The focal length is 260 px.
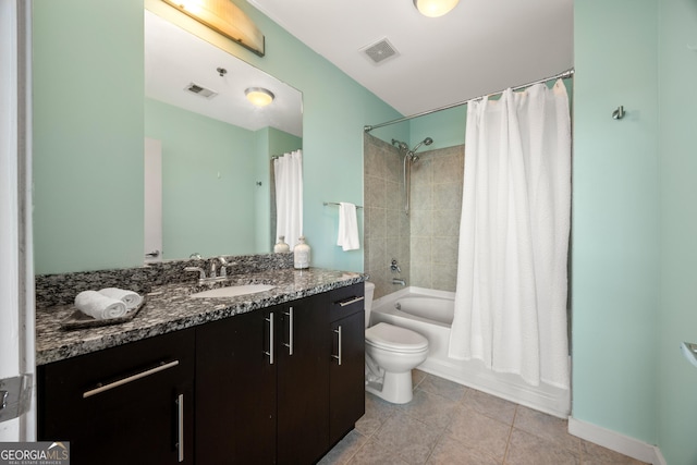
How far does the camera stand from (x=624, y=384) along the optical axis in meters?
1.31

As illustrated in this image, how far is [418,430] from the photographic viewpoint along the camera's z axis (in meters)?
1.50

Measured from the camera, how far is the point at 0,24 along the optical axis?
350 millimetres

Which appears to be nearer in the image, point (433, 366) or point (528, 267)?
point (528, 267)

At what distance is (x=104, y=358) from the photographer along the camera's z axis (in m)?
0.65

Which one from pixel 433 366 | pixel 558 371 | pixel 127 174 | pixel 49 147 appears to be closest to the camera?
pixel 49 147

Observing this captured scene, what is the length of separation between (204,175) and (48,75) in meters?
0.58

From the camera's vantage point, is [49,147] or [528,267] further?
[528,267]

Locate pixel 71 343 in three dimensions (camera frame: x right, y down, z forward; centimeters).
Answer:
(-64, 26, 60)

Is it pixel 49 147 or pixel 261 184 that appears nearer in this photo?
pixel 49 147

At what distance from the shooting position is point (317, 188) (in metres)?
1.88

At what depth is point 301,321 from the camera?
111 cm

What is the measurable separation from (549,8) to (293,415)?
8.20 ft

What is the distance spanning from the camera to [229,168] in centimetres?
143

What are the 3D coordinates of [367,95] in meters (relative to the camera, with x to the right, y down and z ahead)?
(0.17, -1.24, 2.35)

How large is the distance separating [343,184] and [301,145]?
0.50 metres

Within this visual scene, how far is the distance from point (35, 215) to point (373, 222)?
79.3 inches

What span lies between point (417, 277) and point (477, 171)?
1.49 m

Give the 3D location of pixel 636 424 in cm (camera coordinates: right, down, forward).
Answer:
(144, 95, 130)

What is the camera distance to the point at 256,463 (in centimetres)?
97

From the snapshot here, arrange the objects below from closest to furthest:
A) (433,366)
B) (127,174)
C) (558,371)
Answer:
(127,174) < (558,371) < (433,366)

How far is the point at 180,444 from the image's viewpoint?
77cm

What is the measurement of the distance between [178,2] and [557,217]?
226 cm
